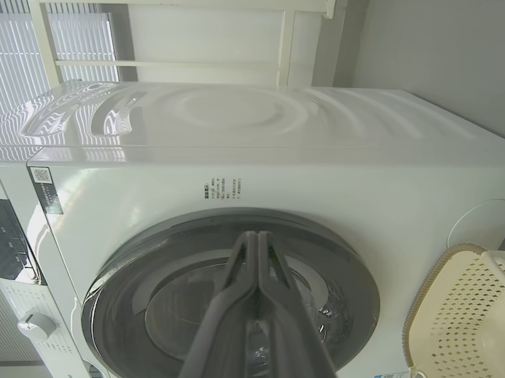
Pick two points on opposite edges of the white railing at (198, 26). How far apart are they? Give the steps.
Actual size ≈ 91.4 cm
Edge pixels: (34, 26), (293, 26)
Apparent size = 293 - 34 = 259 px
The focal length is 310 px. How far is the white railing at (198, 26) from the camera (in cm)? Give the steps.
Distance = focal length × actual size / apparent size = 310 × 91.4 / 259 = 109.4 cm
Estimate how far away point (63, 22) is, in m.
1.12
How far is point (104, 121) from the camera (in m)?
0.47
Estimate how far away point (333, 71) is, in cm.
109.1
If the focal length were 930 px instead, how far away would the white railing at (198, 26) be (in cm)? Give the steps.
Distance = focal length × actual size / apparent size = 930 × 91.4 / 259 = 328.2 cm
